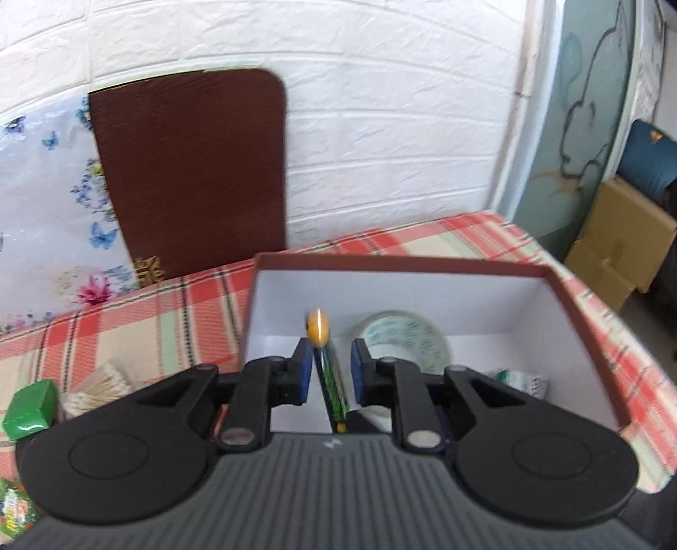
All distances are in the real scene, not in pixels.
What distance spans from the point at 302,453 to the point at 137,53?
0.344 metres

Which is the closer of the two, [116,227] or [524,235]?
[116,227]

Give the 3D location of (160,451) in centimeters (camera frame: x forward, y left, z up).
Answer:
(5.2, 3.5, -3.7)

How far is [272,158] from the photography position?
33.3 cm

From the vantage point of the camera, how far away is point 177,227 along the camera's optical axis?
1.062ft

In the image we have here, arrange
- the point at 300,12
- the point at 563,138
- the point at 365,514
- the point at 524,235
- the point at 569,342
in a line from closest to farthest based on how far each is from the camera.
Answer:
1. the point at 365,514
2. the point at 569,342
3. the point at 300,12
4. the point at 524,235
5. the point at 563,138

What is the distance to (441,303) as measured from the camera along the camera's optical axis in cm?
27.5

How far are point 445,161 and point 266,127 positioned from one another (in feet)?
1.074

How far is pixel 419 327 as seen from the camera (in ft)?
0.885

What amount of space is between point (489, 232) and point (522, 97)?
29.6 cm

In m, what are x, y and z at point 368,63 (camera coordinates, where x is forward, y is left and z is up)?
(0.329, -0.049, 0.262)

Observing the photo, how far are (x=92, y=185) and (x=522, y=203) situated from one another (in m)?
0.840

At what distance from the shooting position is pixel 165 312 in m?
0.306

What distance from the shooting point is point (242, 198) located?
0.344 metres

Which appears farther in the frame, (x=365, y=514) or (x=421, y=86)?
(x=421, y=86)

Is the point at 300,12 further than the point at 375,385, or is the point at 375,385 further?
the point at 300,12

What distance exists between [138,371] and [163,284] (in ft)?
0.397

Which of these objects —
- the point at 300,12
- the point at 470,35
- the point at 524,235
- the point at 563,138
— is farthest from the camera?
the point at 563,138

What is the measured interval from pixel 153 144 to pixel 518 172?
2.173 feet

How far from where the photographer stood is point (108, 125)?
0.223 meters

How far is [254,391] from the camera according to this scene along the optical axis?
0.262 feet

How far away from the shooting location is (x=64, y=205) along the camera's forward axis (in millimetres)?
236

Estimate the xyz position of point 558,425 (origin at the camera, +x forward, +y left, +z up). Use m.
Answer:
(0.054, -0.055, -0.036)
